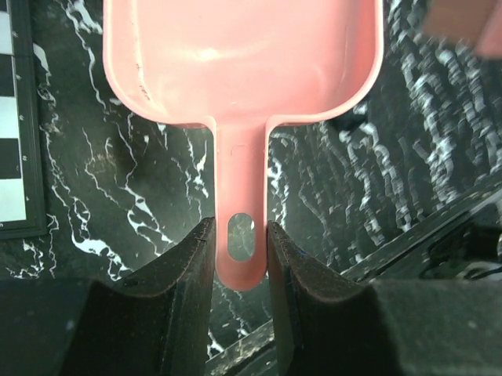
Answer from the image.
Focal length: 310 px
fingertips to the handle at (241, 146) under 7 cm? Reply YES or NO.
YES
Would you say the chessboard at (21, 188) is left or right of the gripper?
The answer is left.
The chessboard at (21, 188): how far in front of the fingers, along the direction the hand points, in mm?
Still 88 mm.
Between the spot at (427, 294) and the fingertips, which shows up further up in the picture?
In the picture, the fingertips appear further up.
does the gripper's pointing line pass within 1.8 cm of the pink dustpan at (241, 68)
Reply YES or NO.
NO
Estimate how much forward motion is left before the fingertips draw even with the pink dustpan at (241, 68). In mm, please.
Close to 74 mm.
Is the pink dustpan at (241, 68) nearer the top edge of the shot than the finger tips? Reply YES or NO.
YES.
